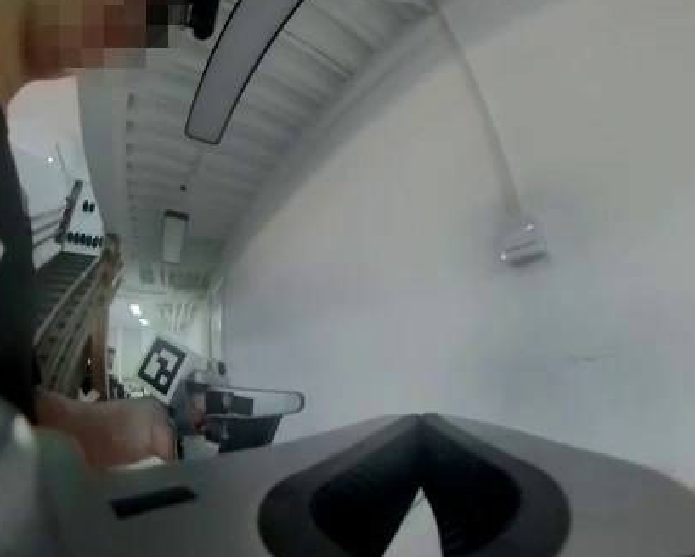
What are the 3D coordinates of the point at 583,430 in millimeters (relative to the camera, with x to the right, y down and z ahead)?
(432, 301, 310)

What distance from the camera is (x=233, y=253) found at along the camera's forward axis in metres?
2.776

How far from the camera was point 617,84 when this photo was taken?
29.2 centimetres

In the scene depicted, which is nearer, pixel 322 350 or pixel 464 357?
pixel 464 357

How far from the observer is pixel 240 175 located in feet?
7.193

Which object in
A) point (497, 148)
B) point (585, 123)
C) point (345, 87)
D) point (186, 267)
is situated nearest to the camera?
point (585, 123)

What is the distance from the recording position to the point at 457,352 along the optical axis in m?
0.573

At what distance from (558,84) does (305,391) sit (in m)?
1.469

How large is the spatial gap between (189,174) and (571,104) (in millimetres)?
2588

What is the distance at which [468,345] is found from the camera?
21.79 inches

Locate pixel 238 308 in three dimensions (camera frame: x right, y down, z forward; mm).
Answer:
(-976, 257, 2316)

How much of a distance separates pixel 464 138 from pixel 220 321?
3.088m

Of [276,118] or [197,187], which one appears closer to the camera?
[276,118]

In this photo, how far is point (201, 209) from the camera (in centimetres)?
263.6

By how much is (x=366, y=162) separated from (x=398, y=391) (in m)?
0.870

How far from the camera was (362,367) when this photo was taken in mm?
858

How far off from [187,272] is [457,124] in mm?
4395

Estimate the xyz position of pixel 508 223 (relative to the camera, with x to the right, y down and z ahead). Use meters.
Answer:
(0.334, -0.122, 0.464)

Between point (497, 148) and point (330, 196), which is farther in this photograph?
point (330, 196)

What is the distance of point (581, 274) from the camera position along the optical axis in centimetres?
36.4

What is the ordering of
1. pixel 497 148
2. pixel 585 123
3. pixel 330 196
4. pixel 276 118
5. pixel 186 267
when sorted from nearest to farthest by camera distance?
pixel 585 123, pixel 497 148, pixel 330 196, pixel 276 118, pixel 186 267

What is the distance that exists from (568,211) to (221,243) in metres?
3.739

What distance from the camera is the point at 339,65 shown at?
1265mm
